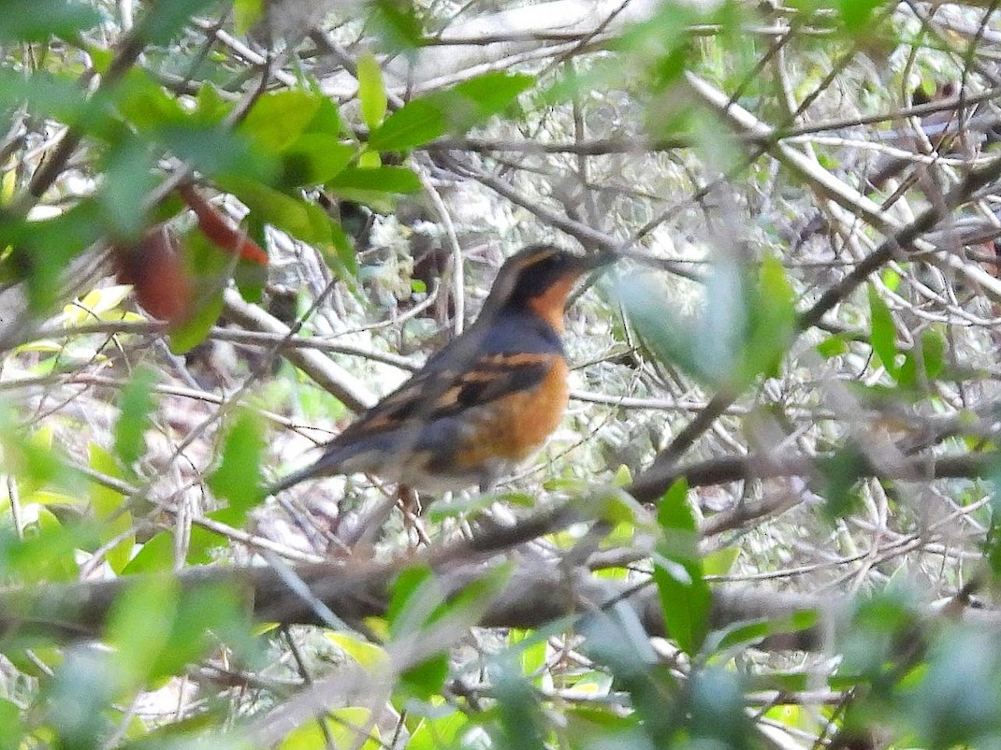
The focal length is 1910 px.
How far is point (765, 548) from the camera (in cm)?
101.8
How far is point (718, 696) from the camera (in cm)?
52.7
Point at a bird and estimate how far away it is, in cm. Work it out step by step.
Location: (472, 390)
Endpoints: (270, 491), (611, 255)
Size in the image = √((611 − 270)² + (491 − 255)²) = 415 px
Actual size ≈ 22.0 cm
Distance from the camera = focal length × actual size / size in the image = 1910 × 22.0 / 415 = 101.3 cm
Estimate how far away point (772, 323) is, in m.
0.56
